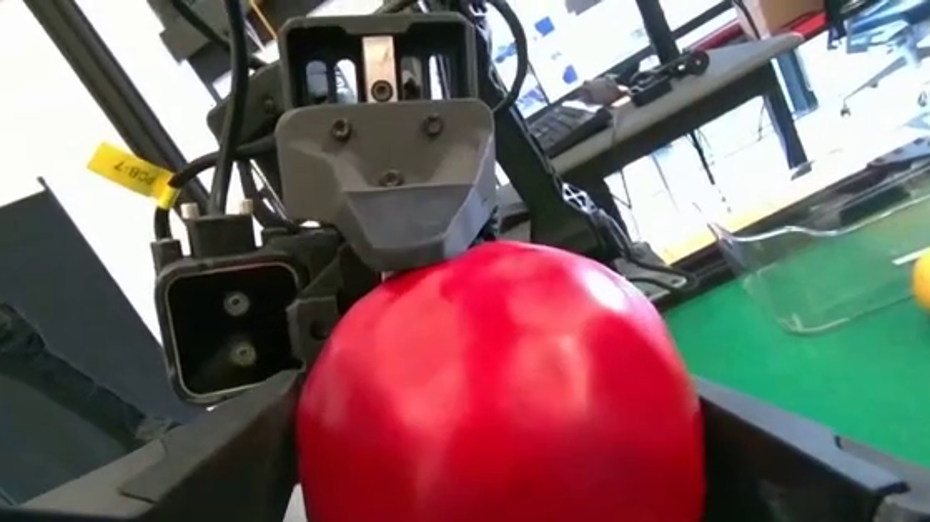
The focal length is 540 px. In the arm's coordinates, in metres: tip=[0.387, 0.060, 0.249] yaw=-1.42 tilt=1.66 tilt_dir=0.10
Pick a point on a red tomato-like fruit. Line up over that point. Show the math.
Red tomato-like fruit: pixel (501, 424)
Spot straight below the gripper: (489, 390)
Gap right in the picture ≈ 0.005 m
Gap up in the picture ≈ -0.036 m
Picture right, in the arm's axes = (cos(yaw), sin(yaw)) = (cos(-1.42), sin(-1.42)) = (0.150, -0.989)
Picture up, in the arm's axes = (-sin(yaw), cos(yaw)) = (0.989, 0.150)
Move = gap right · picture right + gap up · picture up = 0.005 · (0.150, -0.989) + (-0.036) · (0.989, 0.150) = (-0.035, -0.010) m
Target = tip + move = (0.387, 0.060) + (-0.035, -0.010) = (0.352, 0.050) m
Distance to move = √((-0.035)² + (-0.010)²) = 0.036 m
Lined up before moving (within 0.02 m)? 0.036 ≥ 0.02, so no
